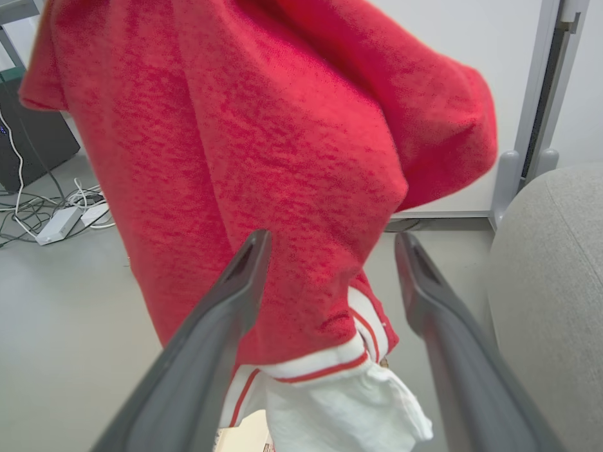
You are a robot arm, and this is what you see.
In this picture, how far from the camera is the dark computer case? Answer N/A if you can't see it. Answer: 1534 mm
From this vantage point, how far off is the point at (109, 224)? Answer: 1193 mm
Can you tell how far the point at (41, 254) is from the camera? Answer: 1135 mm
